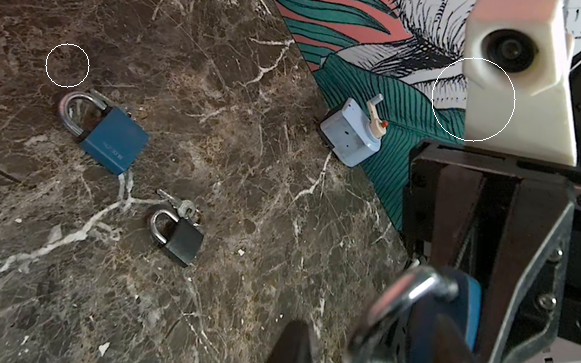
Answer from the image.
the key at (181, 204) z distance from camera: 17 in
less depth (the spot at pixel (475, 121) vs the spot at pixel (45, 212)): The spot at pixel (475, 121)
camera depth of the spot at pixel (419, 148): 8 in
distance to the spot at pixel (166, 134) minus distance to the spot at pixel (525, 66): 12 in
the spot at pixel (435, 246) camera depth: 6 in
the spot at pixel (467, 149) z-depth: 8 in
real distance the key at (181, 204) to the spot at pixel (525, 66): 14 in
